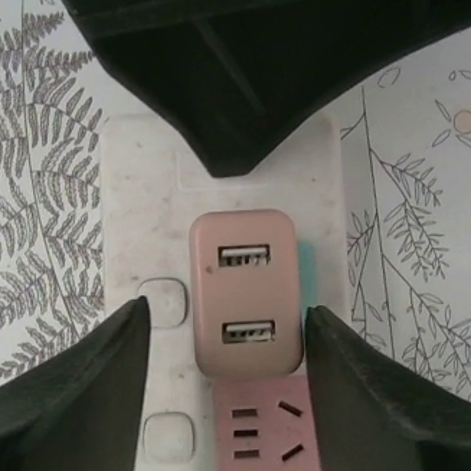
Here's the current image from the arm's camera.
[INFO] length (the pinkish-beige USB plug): 4.0 cm.
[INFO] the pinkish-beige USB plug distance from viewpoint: 13.3 cm.
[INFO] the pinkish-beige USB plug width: 2.5 cm.
